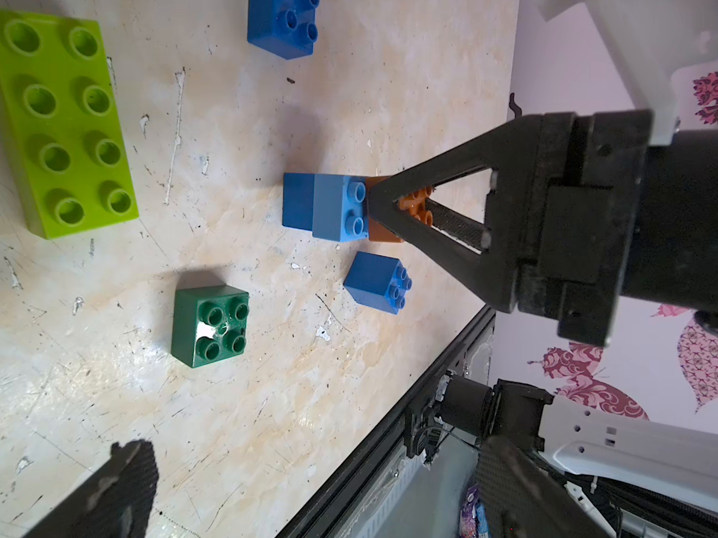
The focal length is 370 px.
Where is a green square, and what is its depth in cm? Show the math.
Pixel: (208, 330)
Edges: (172, 323), (246, 328)
Apparent span = √((246 − 172)² + (328 − 323)²) = 74 px
True span ≈ 3.6 cm
Distance from the camera = focal length × true span ÷ apparent span = 370 × 3.6 ÷ 74 = 18.0 cm
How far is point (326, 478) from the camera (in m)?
0.32
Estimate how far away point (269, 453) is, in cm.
25.6
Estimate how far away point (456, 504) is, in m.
0.72
